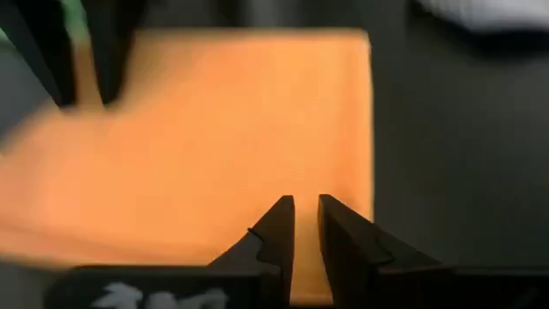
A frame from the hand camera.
[request] Next: depth of the spot at 488,49 minus depth of the spot at 117,239.
(A) 25 mm
(B) 43 mm
[reply] B
[request] Estimate how far from the lens the spot at 488,176 is.
(A) 1045 mm
(B) 259 mm
(C) 129 mm
(D) 520 mm
[reply] C
[request] Between the spot at 339,240 and the spot at 11,269, which is further from where the shot was taken?
(A) the spot at 11,269
(B) the spot at 339,240
[reply] A
[request] Work out how far the spot at 275,107 is from the camera's viewpoint.
(A) 161 mm
(B) 284 mm
(C) 500 mm
[reply] A
[request] How far off is the spot at 217,171 from whoever took this picture?
(A) 144 mm
(B) 67 mm
[reply] A
